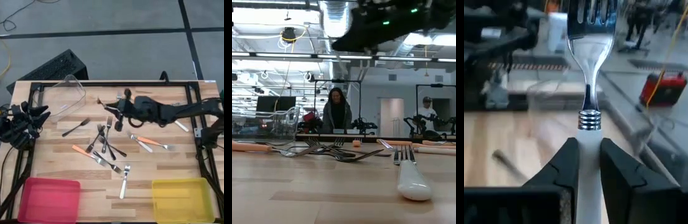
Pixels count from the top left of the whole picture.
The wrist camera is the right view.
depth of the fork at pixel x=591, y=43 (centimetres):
9
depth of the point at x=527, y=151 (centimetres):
42
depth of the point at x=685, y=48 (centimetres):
491
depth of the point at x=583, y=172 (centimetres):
10
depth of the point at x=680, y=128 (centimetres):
235
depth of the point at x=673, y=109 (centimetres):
271
